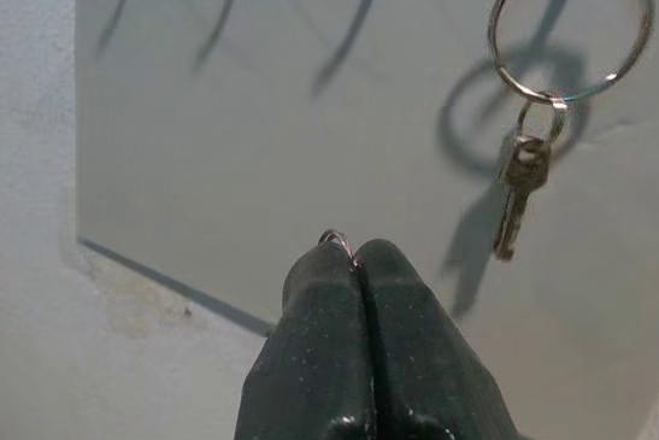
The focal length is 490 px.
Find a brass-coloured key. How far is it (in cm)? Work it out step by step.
Pixel: (523, 174)
Edge pixels: (494, 242), (539, 138)
Apparent size = √((539 - 494)² + (242 - 138)²) = 113 px
Physical size ≈ 3.7 cm
Depth = focal length × physical size / apparent size = 490 × 3.7 / 113 = 16.0 cm
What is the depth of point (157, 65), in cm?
23.2
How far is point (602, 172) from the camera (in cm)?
14.8
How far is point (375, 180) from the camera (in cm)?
18.8
